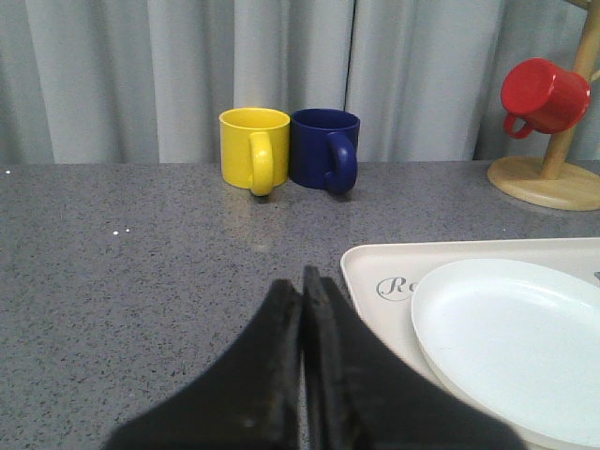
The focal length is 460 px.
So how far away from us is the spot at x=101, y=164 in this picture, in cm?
63.2
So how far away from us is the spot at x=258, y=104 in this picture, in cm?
62.3
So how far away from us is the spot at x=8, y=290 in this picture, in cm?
39.0
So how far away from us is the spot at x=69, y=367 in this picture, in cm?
31.9
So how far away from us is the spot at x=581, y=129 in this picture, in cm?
71.1
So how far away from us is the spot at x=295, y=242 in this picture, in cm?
47.3
